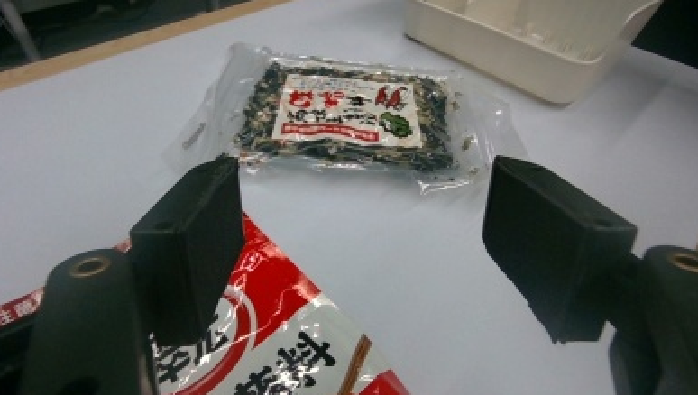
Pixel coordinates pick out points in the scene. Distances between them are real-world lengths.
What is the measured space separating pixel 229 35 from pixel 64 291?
17.44 inches

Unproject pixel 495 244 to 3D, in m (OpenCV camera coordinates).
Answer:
(0.038, 0.012, 0.101)

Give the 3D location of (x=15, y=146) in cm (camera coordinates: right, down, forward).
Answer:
(-25.8, -3.9, 29.6)

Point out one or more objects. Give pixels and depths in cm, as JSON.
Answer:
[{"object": "red snack packet", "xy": [302, 372], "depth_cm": 19.7}]

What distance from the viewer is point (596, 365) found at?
0.220m

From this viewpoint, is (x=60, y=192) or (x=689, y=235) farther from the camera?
(x=689, y=235)

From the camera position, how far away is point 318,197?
28.7cm

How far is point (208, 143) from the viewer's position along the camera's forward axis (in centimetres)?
31.1

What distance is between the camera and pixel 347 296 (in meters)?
0.234

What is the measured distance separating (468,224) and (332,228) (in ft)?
0.319

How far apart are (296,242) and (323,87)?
0.166 m

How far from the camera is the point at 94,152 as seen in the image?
0.981ft

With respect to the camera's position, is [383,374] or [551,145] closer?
[383,374]

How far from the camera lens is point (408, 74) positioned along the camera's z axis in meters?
0.397

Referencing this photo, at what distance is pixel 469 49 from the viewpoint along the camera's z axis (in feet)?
1.380

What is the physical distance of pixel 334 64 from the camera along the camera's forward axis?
0.398 m

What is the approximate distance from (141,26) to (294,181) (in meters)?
1.973

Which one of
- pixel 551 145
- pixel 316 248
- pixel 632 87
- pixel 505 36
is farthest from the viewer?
pixel 632 87
